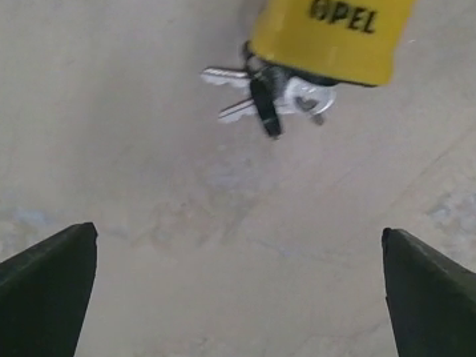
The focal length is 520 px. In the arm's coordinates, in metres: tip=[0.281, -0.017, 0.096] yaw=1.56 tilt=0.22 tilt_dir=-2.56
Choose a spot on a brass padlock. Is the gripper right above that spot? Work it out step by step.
Brass padlock: at (330, 25)
Where the gripper would land: (261, 124)
Offset right in the picture: about 0.022 m
Offset up in the picture: about 0.043 m
Picture right, in the arm's axes = (cos(yaw), sin(yaw)) = (cos(1.56), sin(1.56)) = (0.011, 1.000)
Picture up, in the arm's axes = (-sin(yaw), cos(yaw)) = (-1.000, 0.011)
Move = offset right * picture right + offset up * picture up = 0.022 * (0.011, 1.000) + 0.043 * (-1.000, 0.011) = (-0.043, 0.022) m
Goal = tip + move = (0.281, -0.017) + (-0.043, 0.022) = (0.238, 0.005) m
Distance to move = sqrt((-0.043)^2 + 0.022^2) = 0.048 m
Lined up (within 0.02 m)? 0.048 >= 0.02, so no
